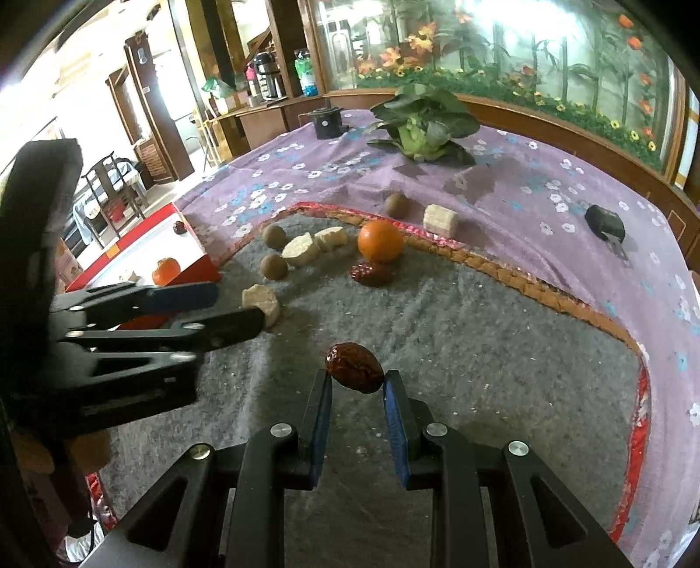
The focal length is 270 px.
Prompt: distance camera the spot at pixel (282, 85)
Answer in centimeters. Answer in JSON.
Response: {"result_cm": 123.7}

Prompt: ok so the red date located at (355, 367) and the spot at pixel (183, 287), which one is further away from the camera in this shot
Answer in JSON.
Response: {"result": "spot at pixel (183, 287)"}

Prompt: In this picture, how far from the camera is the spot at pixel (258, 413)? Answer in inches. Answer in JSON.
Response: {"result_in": 6.1}

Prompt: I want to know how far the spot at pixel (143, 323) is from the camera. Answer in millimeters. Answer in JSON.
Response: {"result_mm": 194}

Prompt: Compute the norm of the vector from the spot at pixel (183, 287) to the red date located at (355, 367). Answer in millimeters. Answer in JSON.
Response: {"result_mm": 129}

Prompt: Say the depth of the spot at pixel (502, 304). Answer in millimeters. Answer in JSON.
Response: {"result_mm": 177}

